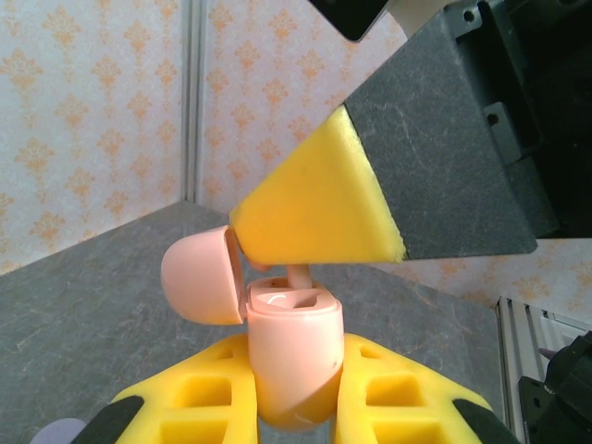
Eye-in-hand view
distance from camera to the point at column 401, row 215 (centimetres) = 7.6
distance between the point at column 54, row 72 and the point at column 67, row 53 (centimetres) = 3.9
measured depth of the point at column 173, row 38 (centimetres) = 74.0
the point at column 419, row 72 depth (from camera) (centimetres) = 7.8
the point at column 178, row 178 depth from viewpoint (centimetres) = 88.5
camera range gap the point at column 67, row 53 over the point at column 379, row 252 (centimetres) = 48.8
Distance (the point at column 173, row 38, the point at column 178, row 178) (centimetres) = 31.0
the point at column 54, row 72 camera distance (centimetres) = 55.4
